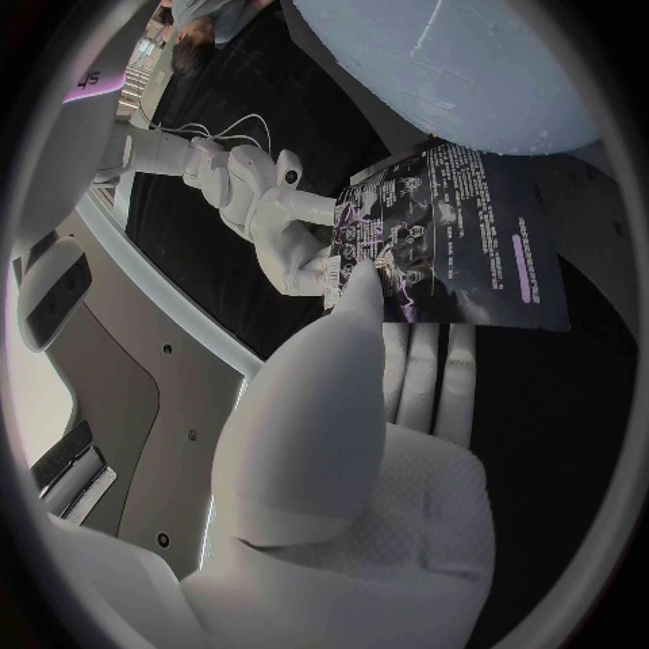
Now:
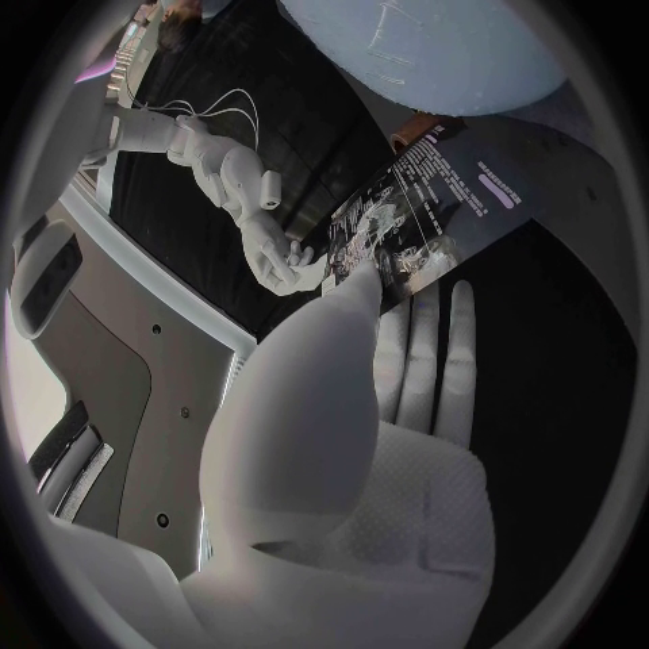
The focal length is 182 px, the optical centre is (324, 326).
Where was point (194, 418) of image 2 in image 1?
[200, 441]
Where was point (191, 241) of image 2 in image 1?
[204, 264]
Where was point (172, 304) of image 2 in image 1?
[184, 325]
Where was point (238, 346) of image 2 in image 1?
[248, 371]
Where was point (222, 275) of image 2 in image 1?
[234, 299]
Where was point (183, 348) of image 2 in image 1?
[193, 369]
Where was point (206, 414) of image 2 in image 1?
[213, 438]
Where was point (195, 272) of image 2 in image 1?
[208, 295]
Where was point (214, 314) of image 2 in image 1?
[225, 338]
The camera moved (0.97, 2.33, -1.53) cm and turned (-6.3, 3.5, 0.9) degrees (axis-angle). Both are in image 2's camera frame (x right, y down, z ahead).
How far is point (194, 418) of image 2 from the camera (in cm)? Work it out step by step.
Same point in image 1: (200, 441)
Lens distortion: too large to triangulate
Depth ≈ 103.4 cm
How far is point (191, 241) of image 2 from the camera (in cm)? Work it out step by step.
Same point in image 1: (204, 264)
Lens distortion: too large to triangulate
Depth ≈ 112.7 cm
